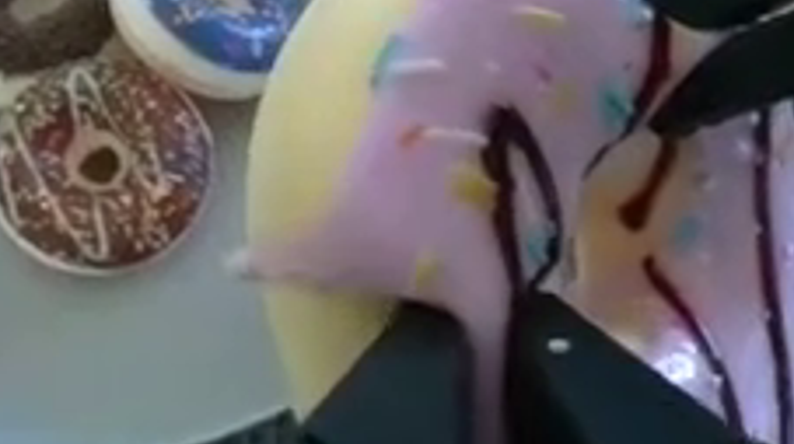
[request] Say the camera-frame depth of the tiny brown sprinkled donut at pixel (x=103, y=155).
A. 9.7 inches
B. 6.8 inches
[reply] A
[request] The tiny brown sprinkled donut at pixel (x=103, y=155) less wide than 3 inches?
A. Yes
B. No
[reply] A
